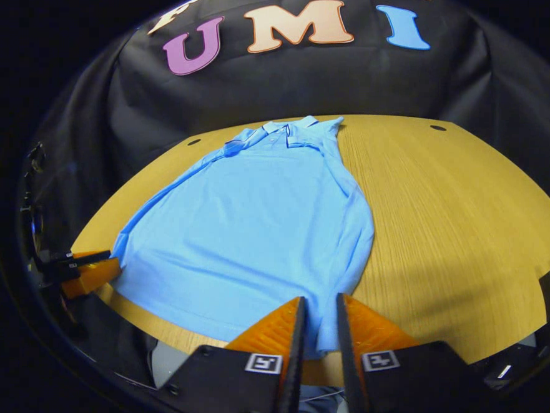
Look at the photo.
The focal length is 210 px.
What distance separates point 346,241 from the camera, in centimetres?
Answer:
17.9
Between point 323,278 and point 422,168, which is nearer the lens?
Answer:
point 323,278
Between point 152,187 and point 407,115, what's the distance, in centimetres?
Answer:
85.5
Order point 152,187 and point 233,243 by distance to the camera: which is closest?
Answer:
point 233,243
Distance to point 183,107 exceeds distance to point 407,115 by how much, in centimetres?
Answer:
11.6
